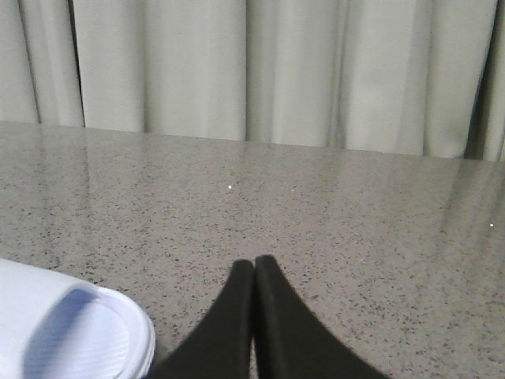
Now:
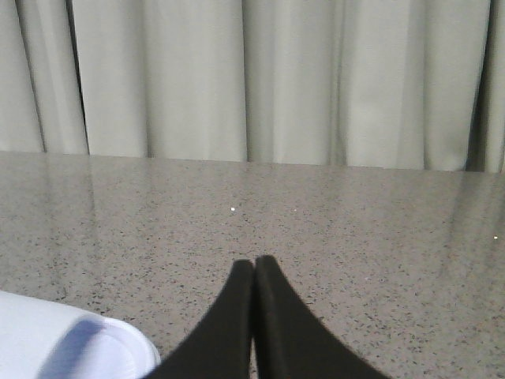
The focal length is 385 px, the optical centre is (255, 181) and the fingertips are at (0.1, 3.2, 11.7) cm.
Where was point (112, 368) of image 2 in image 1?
[105, 337]
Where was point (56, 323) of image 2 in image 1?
[48, 291]
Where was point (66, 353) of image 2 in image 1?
[58, 320]
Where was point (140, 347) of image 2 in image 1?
[133, 317]
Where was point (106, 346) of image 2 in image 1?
[100, 315]
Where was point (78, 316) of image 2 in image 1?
[71, 284]
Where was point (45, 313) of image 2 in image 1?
[37, 281]
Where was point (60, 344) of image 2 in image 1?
[52, 311]
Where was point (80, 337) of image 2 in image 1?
[72, 305]
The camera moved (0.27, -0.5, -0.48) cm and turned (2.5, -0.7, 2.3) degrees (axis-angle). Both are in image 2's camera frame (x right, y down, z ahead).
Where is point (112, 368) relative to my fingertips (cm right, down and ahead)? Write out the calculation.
In image 1: (105, 337)
Lens distortion: small
With the camera's turn undone = (105, 337) rotated by (-2.5, 0.7, -2.3) degrees = (114, 362)
Disparity in y = 362 - 368 = -6 px, too small to triangulate
Depth by eye ~ 20.4 cm
Right of the camera = (x - centre x) * depth / focal length = (112 - 255) * 20.4 / 385 = -7.6 cm
Down from the camera = (y - centre y) * depth / focal length = (368 - 181) * 20.4 / 385 = 9.9 cm
Offset = (right, down, depth) - fingertips = (-7.6, 9.9, 20.4) - (0.1, 3.2, 11.7) = (-7.7, 6.7, 8.7) cm
Would closing now pinch that exact spot? no
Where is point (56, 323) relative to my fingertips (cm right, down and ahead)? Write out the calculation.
In image 1: (48, 291)
Lens distortion: small
With the camera's turn undone = (48, 291) rotated by (-2.5, 0.7, -2.3) degrees = (56, 317)
Disparity in y = 317 - 323 = -6 px, too small to triangulate
Depth by eye ~ 19.9 cm
Right of the camera ~ -10.2 cm
Down from the camera ~ 7.2 cm
Offset = (right, down, depth) - fingertips = (-10.2, 7.2, 19.9) - (0.1, 3.2, 11.7) = (-10.3, 4.0, 8.2) cm
Would closing now pinch that exact spot? no
